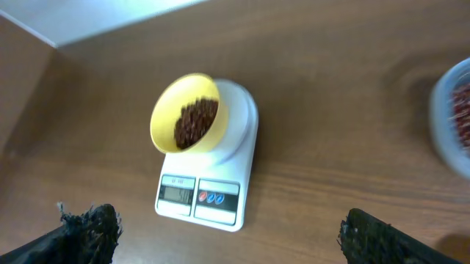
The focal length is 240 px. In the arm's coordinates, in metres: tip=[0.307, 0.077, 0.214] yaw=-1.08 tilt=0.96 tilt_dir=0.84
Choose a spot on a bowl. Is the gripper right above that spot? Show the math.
Bowl: pixel (449, 147)
Where the gripper would land: (317, 237)
Error right in the image ≈ 0.125 m
Error up in the image ≈ 0.064 m
Image right, in the arm's axes = (cos(yaw), sin(yaw)) = (cos(-1.08), sin(-1.08)) = (0.471, -0.882)
Image up, in the arm's axes = (-sin(yaw), cos(yaw)) = (0.882, 0.471)
Move = error right × image right + error up × image up = 0.125 × (0.471, -0.882) + 0.064 × (0.882, 0.471) = (0.115, -0.080) m
Target = tip + move = (0.307, 0.077) + (0.115, -0.080) = (0.422, -0.003) m
Distance to move = √(0.115² + (-0.080)²) = 0.140 m
Lined up (within 0.02 m)? 0.140 ≥ 0.02, so no
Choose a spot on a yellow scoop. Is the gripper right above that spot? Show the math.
Yellow scoop: pixel (193, 87)
Where the gripper would land: (317, 237)
Error right in the image ≈ -0.143 m
Error up in the image ≈ 0.209 m
Image right, in the arm's axes = (cos(yaw), sin(yaw)) = (cos(-1.08), sin(-1.08)) = (0.471, -0.882)
Image up, in the arm's axes = (-sin(yaw), cos(yaw)) = (0.882, 0.471)
Move = error right × image right + error up × image up = -0.143 × (0.471, -0.882) + 0.209 × (0.882, 0.471) = (0.117, 0.225) m
Target = tip + move = (0.307, 0.077) + (0.117, 0.225) = (0.424, 0.302) m
Distance to move = √(0.117² + 0.225²) = 0.254 m
Lined up (within 0.02 m)? 0.254 ≥ 0.02, so no
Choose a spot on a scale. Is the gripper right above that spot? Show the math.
Scale: pixel (204, 178)
Where the gripper would land: (317, 237)
Error right in the image ≈ -0.145 m
Error up in the image ≈ 0.080 m
Image right, in the arm's axes = (cos(yaw), sin(yaw)) = (cos(-1.08), sin(-1.08)) = (0.471, -0.882)
Image up, in the arm's axes = (-sin(yaw), cos(yaw)) = (0.882, 0.471)
Move = error right × image right + error up × image up = -0.145 × (0.471, -0.882) + 0.080 × (0.882, 0.471) = (0.002, 0.166) m
Target = tip + move = (0.307, 0.077) + (0.002, 0.166) = (0.309, 0.243) m
Distance to move = √(0.002² + 0.166²) = 0.166 m
Lined up (within 0.02 m)? 0.166 ≥ 0.02, so no
